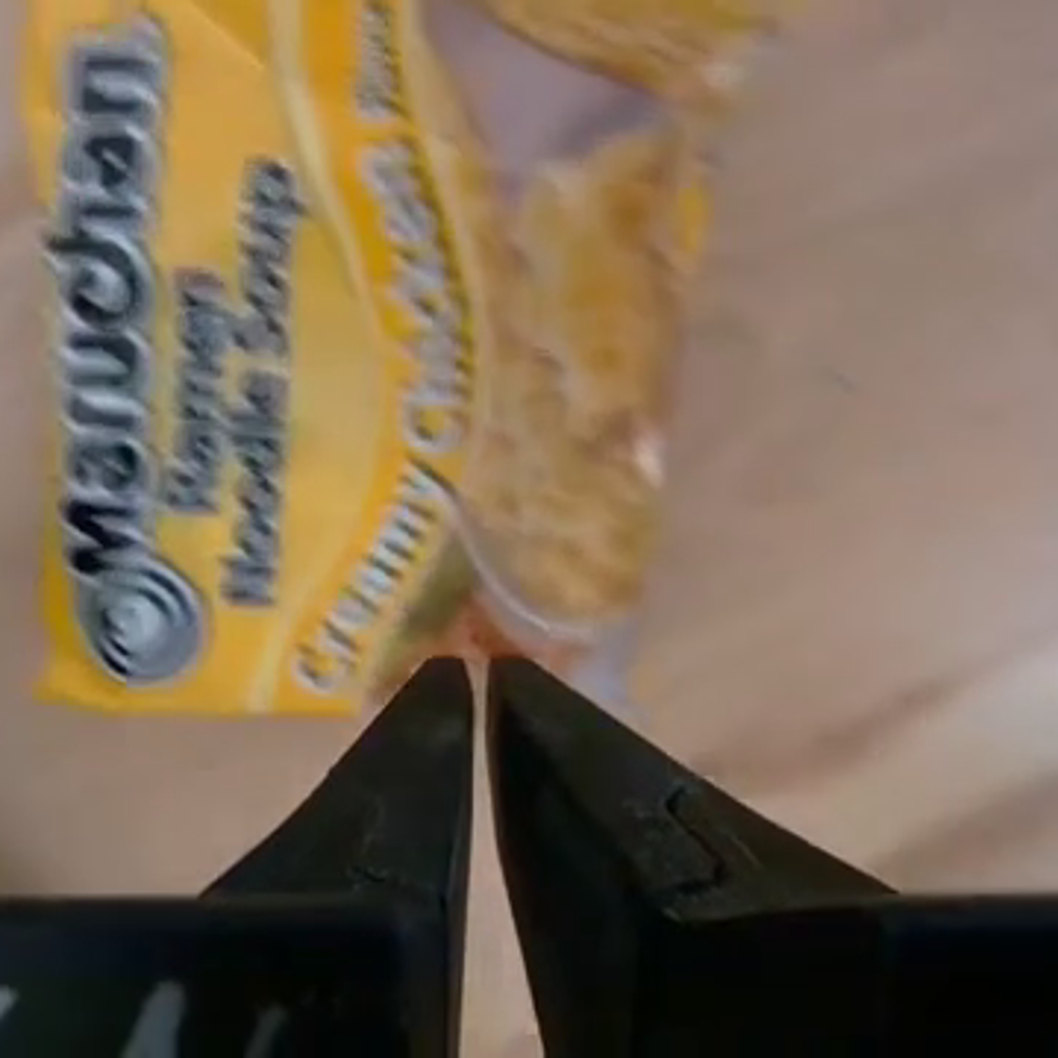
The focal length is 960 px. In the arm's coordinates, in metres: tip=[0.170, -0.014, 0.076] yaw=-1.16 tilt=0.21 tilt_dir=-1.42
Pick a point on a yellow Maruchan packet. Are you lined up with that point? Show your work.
Yellow Maruchan packet: at (289, 336)
Spot straight below the gripper: (359, 469)
Error right in the picture ≈ -0.015 m
Error up in the picture ≈ 0.033 m
Picture right, in the arm's axes = (cos(yaw), sin(yaw)) = (cos(-1.16), sin(-1.16)) = (0.399, -0.917)
Picture up, in the arm's axes = (-sin(yaw), cos(yaw)) = (0.917, 0.399)
Move = error right * picture right + error up * picture up = -0.015 * (0.399, -0.917) + 0.033 * (0.917, 0.399) = (0.024, 0.027) m
Goal = tip + move = (0.170, -0.014) + (0.024, 0.027) = (0.194, 0.013) m
Length of the move = sqrt(0.024^2 + 0.027^2) = 0.036 m
Lined up (within 0.02 m)? 0.036 >= 0.02, so no
